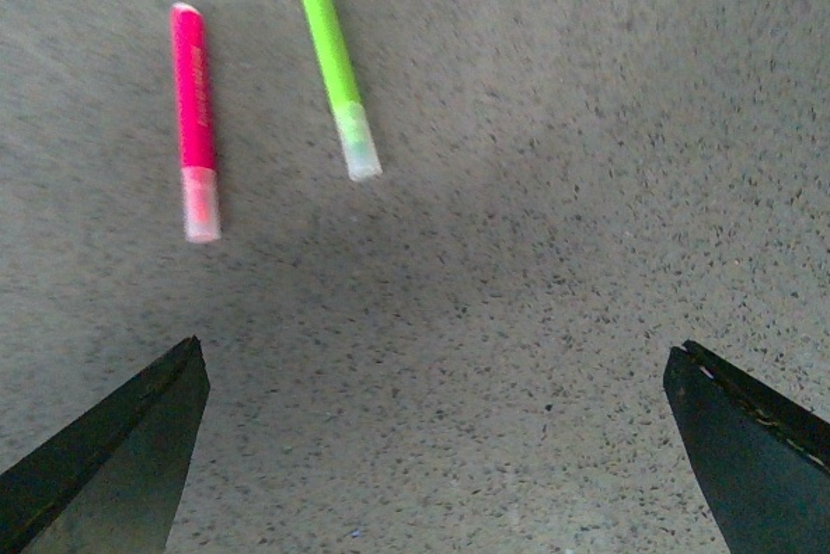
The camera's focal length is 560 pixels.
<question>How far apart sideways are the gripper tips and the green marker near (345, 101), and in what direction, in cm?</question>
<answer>2.7 cm left.</answer>
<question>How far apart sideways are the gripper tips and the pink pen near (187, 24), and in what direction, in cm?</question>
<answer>11.5 cm left.</answer>
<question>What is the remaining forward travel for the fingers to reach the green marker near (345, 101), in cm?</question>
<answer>19.4 cm.</answer>
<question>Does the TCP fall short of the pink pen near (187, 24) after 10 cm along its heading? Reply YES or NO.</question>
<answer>YES.</answer>
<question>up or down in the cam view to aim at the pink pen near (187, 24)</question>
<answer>Up.</answer>
